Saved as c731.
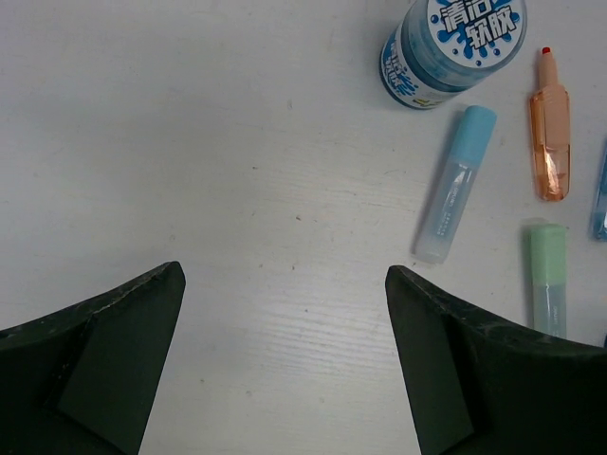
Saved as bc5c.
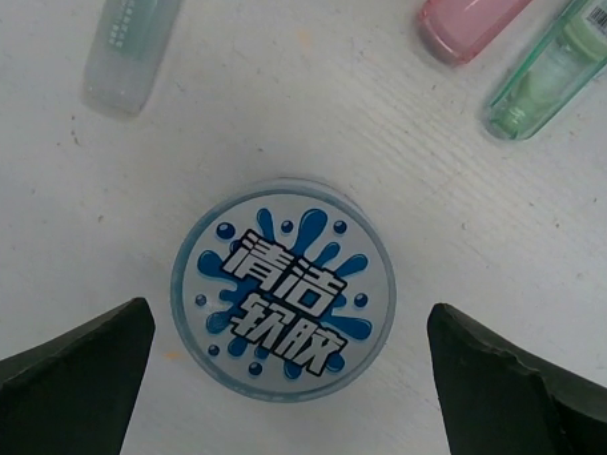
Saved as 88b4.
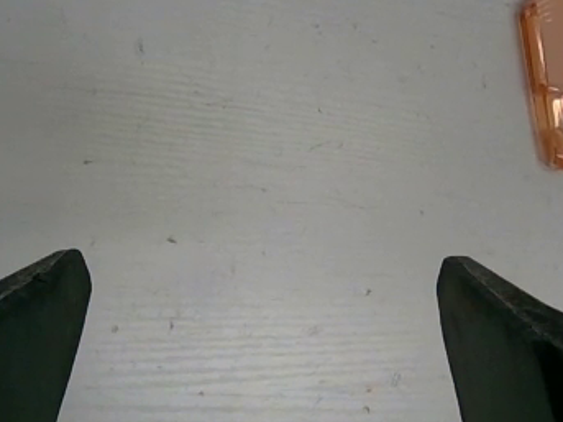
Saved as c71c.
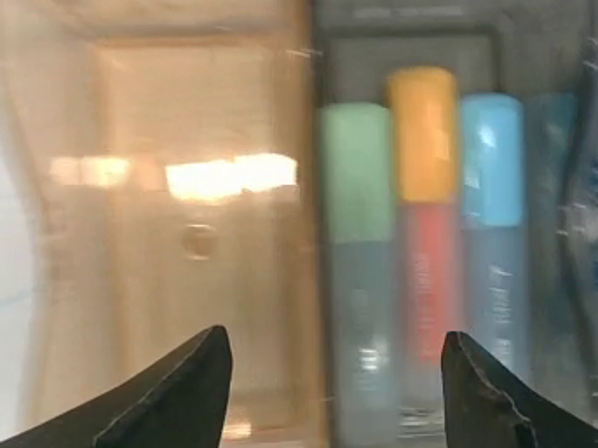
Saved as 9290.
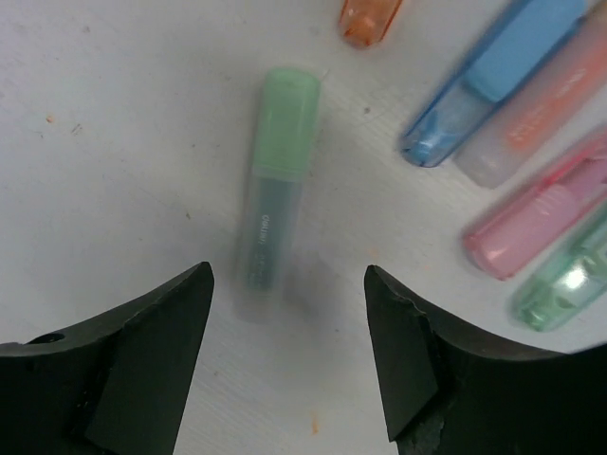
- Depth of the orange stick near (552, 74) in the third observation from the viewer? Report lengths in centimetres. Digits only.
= 31.4
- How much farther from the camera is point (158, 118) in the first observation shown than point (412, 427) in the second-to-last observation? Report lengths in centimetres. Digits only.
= 4.4
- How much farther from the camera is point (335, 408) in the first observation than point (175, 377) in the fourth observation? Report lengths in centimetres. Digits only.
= 16.4
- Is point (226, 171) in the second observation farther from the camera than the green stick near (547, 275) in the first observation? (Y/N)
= N.
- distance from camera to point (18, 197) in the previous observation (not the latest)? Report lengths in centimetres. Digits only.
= 24.9
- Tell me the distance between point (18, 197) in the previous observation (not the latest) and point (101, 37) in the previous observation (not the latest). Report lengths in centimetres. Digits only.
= 6.3
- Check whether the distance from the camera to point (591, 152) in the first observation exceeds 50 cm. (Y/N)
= N.
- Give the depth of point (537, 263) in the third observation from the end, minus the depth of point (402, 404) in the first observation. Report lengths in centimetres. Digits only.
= 4.7
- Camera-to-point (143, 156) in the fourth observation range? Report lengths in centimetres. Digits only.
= 24.5
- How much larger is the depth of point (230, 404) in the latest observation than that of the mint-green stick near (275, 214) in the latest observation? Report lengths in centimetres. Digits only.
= 4.1
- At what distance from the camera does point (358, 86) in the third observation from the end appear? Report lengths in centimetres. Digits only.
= 29.6
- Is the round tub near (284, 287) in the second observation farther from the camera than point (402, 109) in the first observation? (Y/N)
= N.
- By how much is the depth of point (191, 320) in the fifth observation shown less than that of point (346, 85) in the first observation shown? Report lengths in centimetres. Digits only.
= 14.6
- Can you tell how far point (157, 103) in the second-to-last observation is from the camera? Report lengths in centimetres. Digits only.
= 24.5
